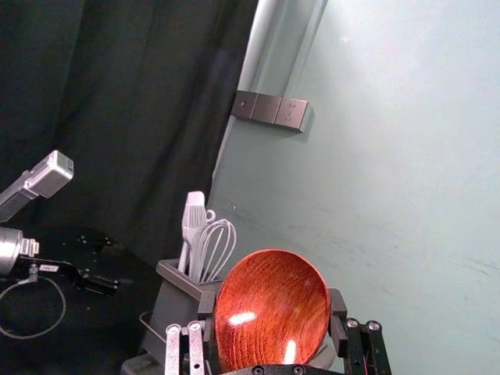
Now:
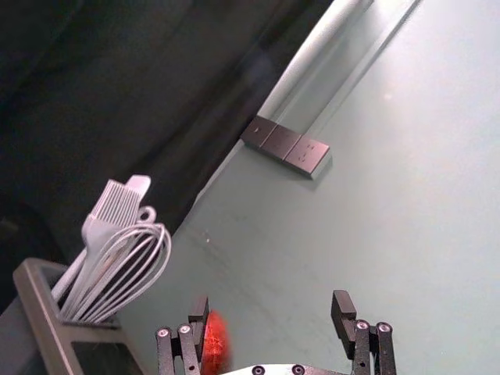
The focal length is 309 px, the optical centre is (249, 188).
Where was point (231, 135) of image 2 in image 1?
[221, 118]
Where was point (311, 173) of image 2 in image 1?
[299, 127]
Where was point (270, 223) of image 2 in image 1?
[279, 178]
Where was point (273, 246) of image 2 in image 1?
[287, 195]
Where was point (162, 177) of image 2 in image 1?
[179, 171]
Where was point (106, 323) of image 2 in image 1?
[216, 280]
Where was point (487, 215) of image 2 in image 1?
[444, 120]
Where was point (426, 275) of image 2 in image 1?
[409, 180]
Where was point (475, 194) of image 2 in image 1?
[432, 106]
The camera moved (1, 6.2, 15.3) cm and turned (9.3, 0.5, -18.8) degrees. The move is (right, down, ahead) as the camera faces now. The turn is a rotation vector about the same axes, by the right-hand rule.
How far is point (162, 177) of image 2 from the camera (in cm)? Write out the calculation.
In image 1: (179, 171)
Lens distortion: small
Corrected for the turn = (179, 171) rotated by (-9.3, -0.5, 18.8) degrees = (177, 198)
Parallax in y = 198 - 177 = 21 px
Pixels from centre = 198 - 188 = 10 px
Depth = (focal length × move down - pixels from centre × move ahead) / parallax = (309 × 6.2 - 10 × 15.3) / 21 = (1915.8 - 153) / 21 = 1762.8 / 21 = 83.9 cm
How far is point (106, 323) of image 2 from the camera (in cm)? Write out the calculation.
In image 1: (216, 280)
Lens distortion: small
Corrected for the turn = (216, 280) rotated by (-9.3, -0.5, 18.8) degrees = (173, 320)
Parallax in x = 173 - 106 = 67 px
Pixels from centre = 173 - 249 = -76 px
Depth = (focal length × move right - pixels from centre × move ahead) / parallax = (309 × 1 - (-76) × 15.3) / 67 = (309 - (-1162.8)) / 67 = 1471.8 / 67 = 22.0 cm
